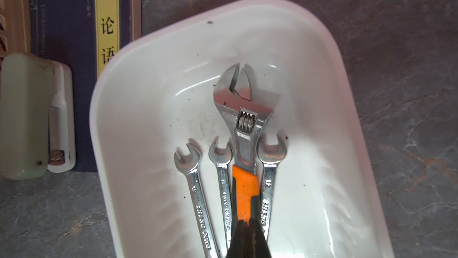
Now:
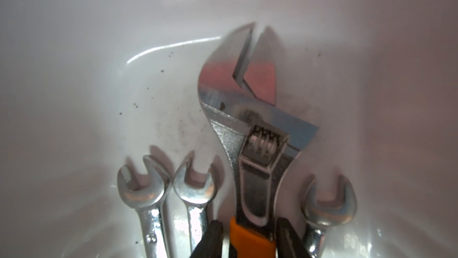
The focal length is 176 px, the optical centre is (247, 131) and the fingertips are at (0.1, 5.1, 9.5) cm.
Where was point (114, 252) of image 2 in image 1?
[172, 201]
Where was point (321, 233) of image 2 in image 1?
[275, 170]
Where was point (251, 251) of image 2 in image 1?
[243, 178]
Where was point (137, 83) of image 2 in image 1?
[177, 107]
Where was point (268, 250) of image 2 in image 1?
[253, 178]
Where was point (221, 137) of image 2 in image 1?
[227, 120]
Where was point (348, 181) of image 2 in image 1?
[288, 136]
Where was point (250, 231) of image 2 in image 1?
[243, 169]
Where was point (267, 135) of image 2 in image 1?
[248, 116]
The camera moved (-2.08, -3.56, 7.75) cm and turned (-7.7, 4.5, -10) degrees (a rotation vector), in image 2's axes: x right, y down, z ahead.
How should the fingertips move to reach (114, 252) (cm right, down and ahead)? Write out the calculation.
Same point in image 1: (172, 201)
Lens distortion: small
Corrected for the turn = (172, 201) rotated by (7.7, -4.5, 10) degrees = (149, 162)
Shift in y = 162 - 252 = -90 px
Pixels from centre = 162 - 131 = 31 px
Depth = (focal length * move down - pixels from centre * move ahead) / shift = (176 * (-3.56) - 31 * 7.75) / (-90) = (-626.56 - 240.25) / (-90) = -866.81 / (-90) = 9.6 cm
Right of the camera ≈ -7.3 cm
Down from the camera ≈ 6.2 cm
Offset = (right, down, depth) - fingertips = (-7.3, 6.2, 9.6) - (0.1, 5.1, 9.5) = (-7.4, 1.1, 0.1) cm
If I closed now, would that point be between the fingertips? no
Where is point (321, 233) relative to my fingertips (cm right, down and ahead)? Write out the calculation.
Same point in image 1: (275, 170)
Lens distortion: small
Corrected for the turn = (275, 170) rotated by (7.7, -4.5, 10) degrees = (256, 149)
Shift in y = 149 - 233 = -84 px
Pixels from centre = 149 - 131 = 18 px
Depth = (focal length * move down - pixels from centre * move ahead) / shift = (176 * (-3.56) - 18 * 7.75) / (-84) = (-626.56 - 139.5) / (-84) = -766.06 / (-84) = 9.1 cm
Right of the camera ≈ 3.9 cm
Down from the camera ≈ 4.9 cm
Offset = (right, down, depth) - fingertips = (3.9, 4.9, 9.1) - (0.1, 5.1, 9.5) = (3.8, -0.2, -0.4) cm
If I closed now, would that point be between the fingertips? maybe
